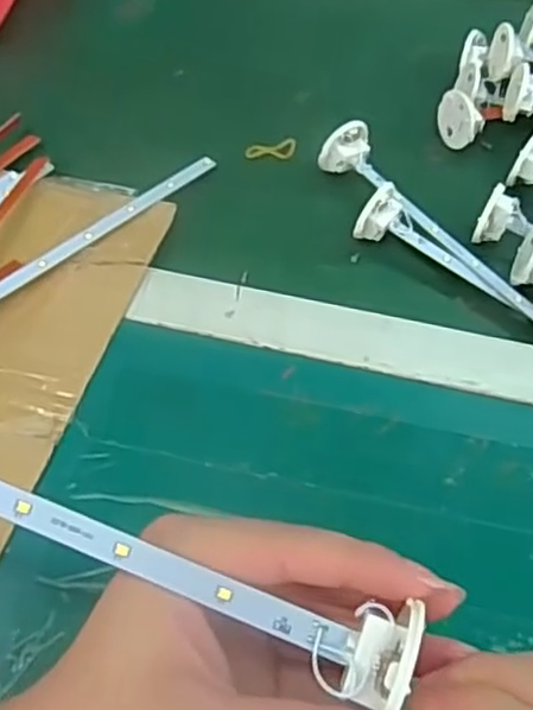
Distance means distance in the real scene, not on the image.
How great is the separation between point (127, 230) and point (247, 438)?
15.3 centimetres

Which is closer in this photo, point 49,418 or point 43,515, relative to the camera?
point 43,515

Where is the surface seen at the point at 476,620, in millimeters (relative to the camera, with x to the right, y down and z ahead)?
(93, 117, 354)

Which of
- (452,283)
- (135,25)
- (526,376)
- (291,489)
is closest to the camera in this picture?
(291,489)

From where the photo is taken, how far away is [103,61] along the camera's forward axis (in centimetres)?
59.6

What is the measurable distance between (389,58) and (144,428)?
382mm

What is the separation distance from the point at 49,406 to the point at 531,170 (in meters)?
0.332

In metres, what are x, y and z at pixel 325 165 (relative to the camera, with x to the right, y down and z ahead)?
(0.039, -0.124, 0.505)

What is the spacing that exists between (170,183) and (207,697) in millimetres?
341

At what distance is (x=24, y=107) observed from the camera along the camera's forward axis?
55.3 cm

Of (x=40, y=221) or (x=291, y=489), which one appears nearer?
(x=291, y=489)

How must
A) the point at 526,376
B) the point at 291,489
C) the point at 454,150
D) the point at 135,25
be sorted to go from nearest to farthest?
the point at 291,489 → the point at 526,376 → the point at 454,150 → the point at 135,25

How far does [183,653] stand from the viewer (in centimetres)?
22.8

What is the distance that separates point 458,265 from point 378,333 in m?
0.072

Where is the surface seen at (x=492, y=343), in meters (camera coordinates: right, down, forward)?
(0.126, -0.007, 0.438)

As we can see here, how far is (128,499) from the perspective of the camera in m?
0.382

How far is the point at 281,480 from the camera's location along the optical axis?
1.269 feet

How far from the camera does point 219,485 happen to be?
1.266 feet

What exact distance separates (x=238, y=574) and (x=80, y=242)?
0.904ft

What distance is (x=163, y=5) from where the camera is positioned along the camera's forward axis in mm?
635

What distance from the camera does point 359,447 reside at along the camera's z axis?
39.5 cm

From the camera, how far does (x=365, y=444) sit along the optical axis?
1.300ft

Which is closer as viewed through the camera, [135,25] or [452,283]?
[452,283]
